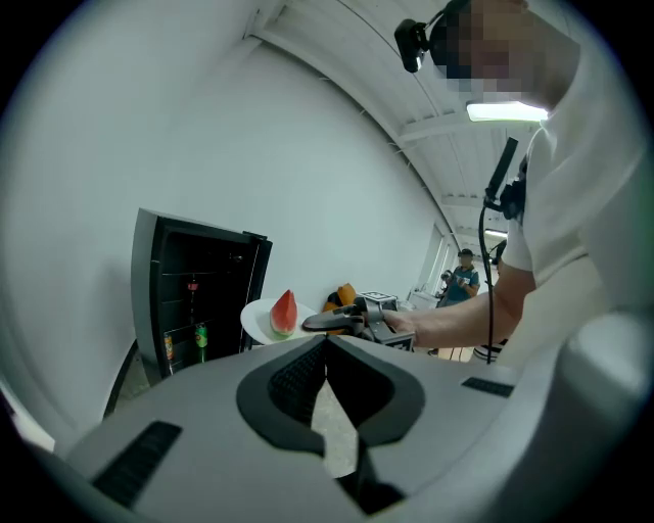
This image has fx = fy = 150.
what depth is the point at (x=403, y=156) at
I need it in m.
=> 1.77
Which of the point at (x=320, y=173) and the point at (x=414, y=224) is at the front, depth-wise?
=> point at (x=320, y=173)
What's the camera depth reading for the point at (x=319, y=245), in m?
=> 1.38
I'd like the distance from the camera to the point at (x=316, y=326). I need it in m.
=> 0.25
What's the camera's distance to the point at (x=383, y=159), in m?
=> 1.58
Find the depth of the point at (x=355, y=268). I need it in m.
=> 1.72
